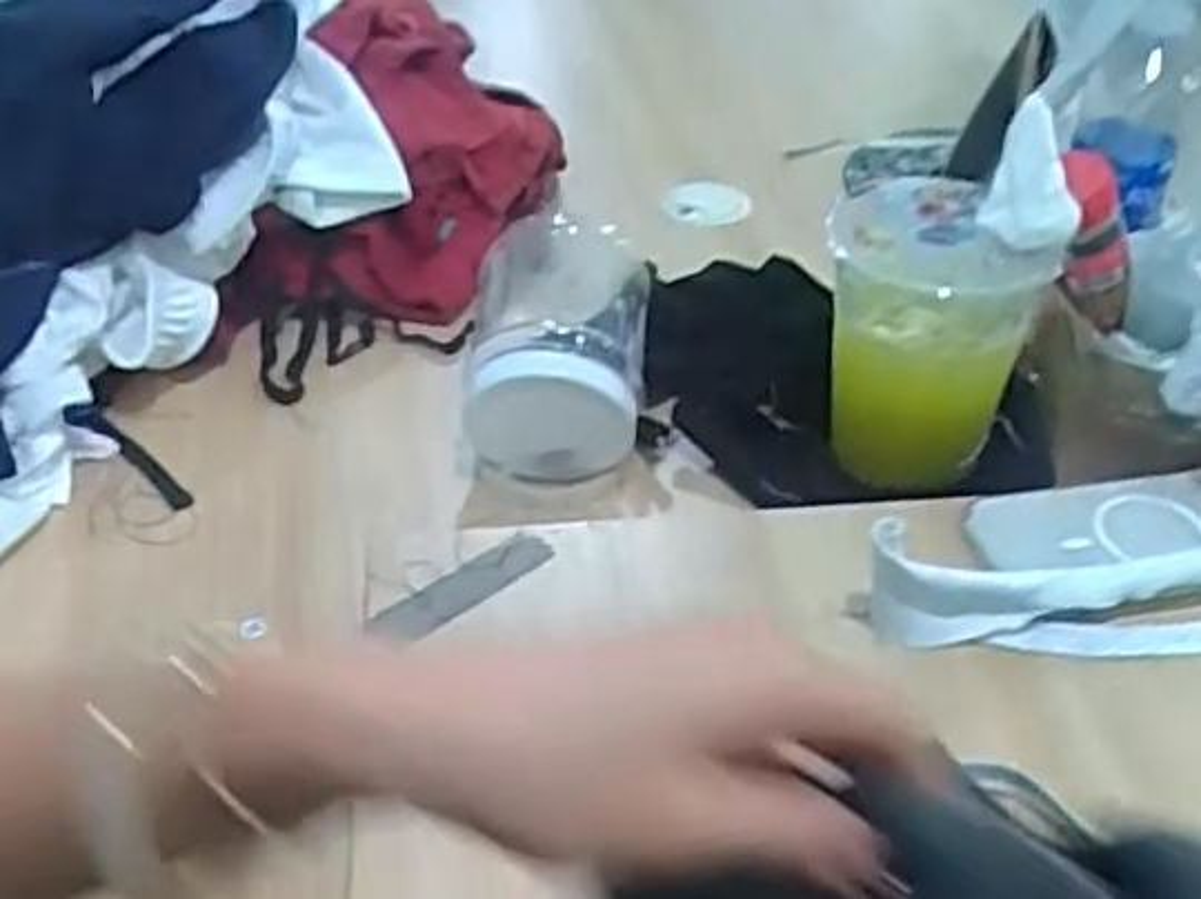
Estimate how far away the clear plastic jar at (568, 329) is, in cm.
71.6
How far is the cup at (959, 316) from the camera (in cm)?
68.3
